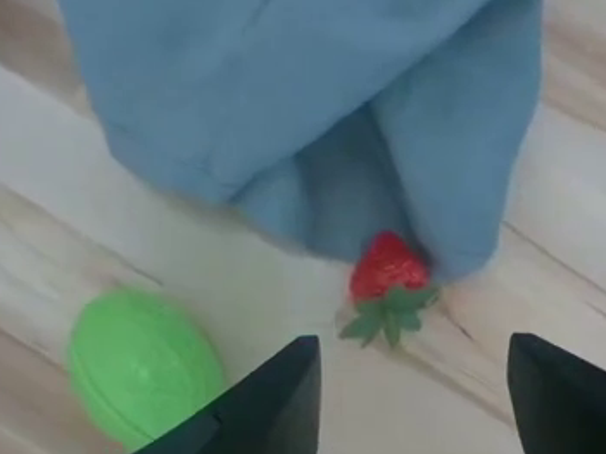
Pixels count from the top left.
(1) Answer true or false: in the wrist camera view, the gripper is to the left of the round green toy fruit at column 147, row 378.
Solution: False.
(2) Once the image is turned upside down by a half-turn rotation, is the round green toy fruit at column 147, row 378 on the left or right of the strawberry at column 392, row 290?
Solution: Right.
